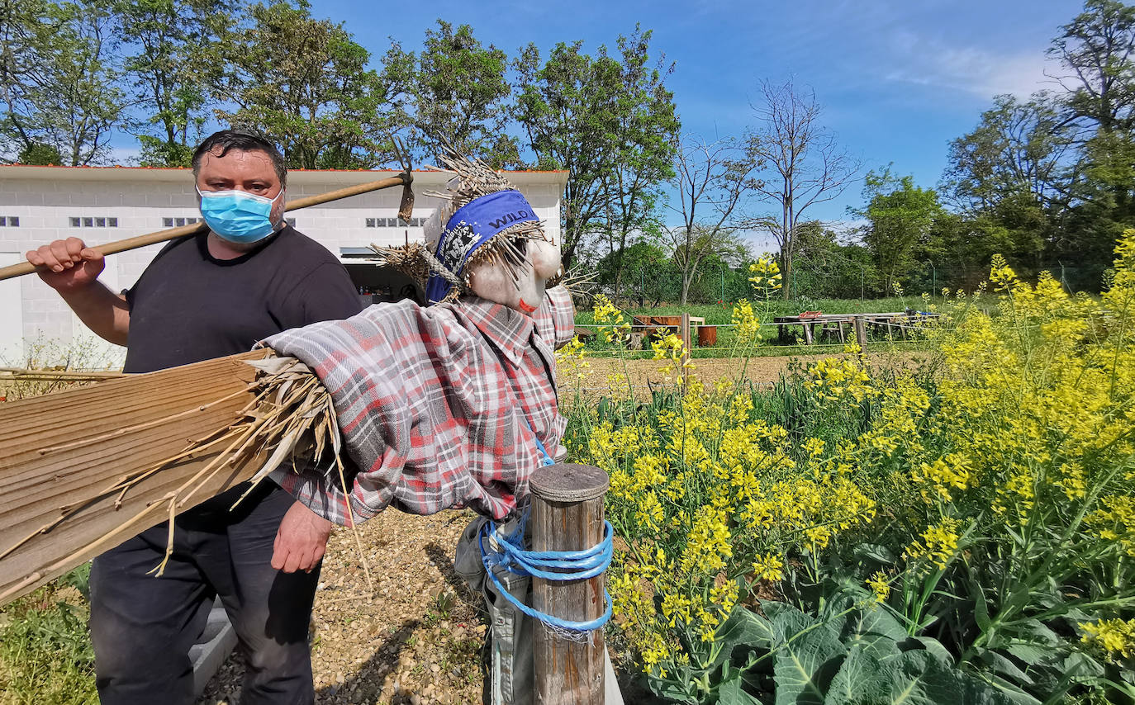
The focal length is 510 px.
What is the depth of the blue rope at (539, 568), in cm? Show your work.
Edges: (480, 554), (612, 554)
True size: about 32.1 cm
Size in the image = 612 - 480 = 132 px
Depth = focal length * true size / size in the image = 510 * 32.1 / 132 = 124.0 cm
